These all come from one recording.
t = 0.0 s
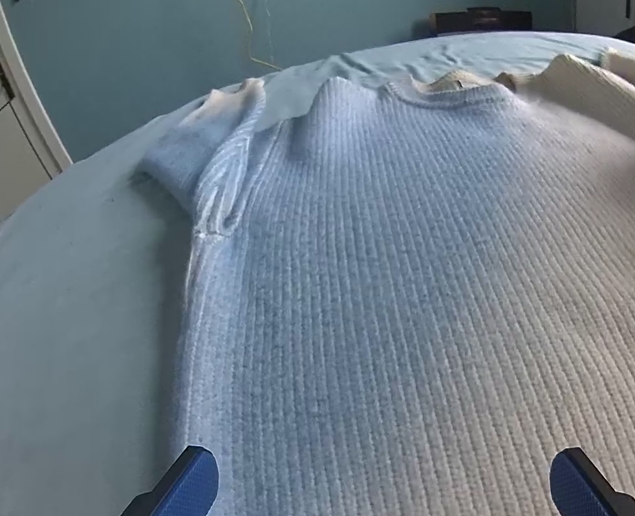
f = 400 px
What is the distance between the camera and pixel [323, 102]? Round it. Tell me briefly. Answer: 0.45 meters.
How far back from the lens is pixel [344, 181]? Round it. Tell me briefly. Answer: Approximately 0.36 meters.
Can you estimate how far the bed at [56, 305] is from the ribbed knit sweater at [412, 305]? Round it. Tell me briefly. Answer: 0.38 meters or so.
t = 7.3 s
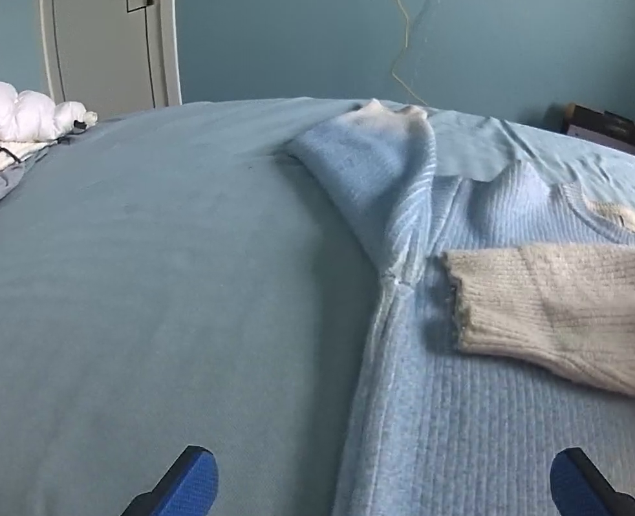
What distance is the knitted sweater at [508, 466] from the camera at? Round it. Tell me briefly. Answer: About 0.19 meters.
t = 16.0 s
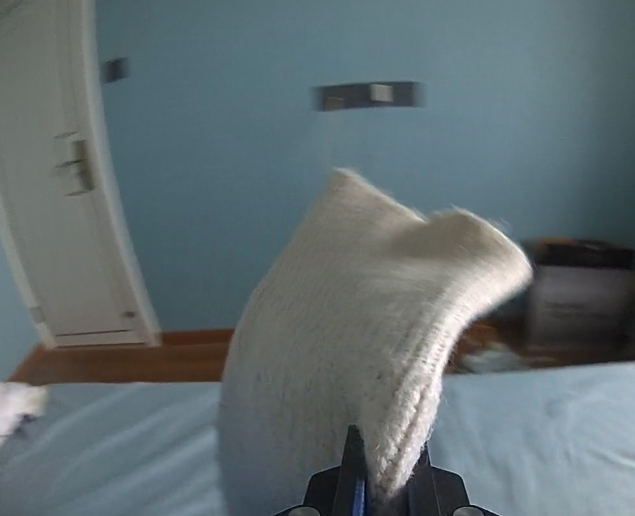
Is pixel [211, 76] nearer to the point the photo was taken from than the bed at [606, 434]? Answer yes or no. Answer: No
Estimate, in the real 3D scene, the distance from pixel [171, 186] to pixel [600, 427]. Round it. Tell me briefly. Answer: Looks like 1.61 meters.
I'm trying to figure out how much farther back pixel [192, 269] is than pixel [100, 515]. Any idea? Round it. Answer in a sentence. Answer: It's 1.23 meters deeper.
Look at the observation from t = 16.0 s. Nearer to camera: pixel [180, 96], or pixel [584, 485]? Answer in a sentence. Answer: Pixel [584, 485] is in front.
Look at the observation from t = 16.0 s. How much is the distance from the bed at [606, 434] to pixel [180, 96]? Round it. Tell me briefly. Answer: Close to 1.65 meters.
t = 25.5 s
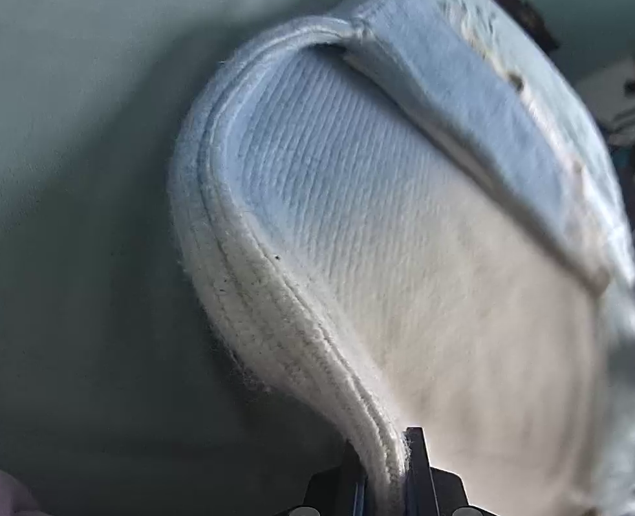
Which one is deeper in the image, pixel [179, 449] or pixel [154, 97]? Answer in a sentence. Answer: Pixel [154, 97] is further.
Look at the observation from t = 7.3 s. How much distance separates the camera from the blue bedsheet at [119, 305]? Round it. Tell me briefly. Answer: Maybe 0.32 meters.
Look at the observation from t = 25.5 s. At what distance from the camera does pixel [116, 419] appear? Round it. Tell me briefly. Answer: About 0.17 meters from the camera.
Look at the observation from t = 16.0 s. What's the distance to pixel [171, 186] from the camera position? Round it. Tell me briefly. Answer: Roughly 1.56 meters.
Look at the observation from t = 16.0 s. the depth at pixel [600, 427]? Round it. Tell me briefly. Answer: Roughly 0.48 meters.
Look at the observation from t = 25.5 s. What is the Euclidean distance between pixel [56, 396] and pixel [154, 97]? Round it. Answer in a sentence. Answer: I get 0.19 meters.
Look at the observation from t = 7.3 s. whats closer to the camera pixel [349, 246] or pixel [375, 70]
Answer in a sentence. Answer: Pixel [349, 246] is nearer the lens.
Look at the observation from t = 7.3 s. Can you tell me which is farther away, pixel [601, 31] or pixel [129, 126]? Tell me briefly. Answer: Probably pixel [601, 31].
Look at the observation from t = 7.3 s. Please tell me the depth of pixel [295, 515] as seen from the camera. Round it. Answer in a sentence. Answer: I'd say 0.19 meters.
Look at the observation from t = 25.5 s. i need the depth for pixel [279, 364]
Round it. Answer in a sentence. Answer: Its depth is about 0.10 meters.
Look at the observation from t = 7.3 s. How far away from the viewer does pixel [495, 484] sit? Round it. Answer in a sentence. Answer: I'd say 0.18 meters.
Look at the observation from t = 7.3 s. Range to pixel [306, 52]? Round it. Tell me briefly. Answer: 1.54 meters.
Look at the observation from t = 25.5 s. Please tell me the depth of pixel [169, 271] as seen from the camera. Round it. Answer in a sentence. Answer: I'd estimate 0.21 meters.
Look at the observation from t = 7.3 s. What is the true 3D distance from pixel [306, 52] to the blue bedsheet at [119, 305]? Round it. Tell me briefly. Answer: About 1.52 meters, straight-line.
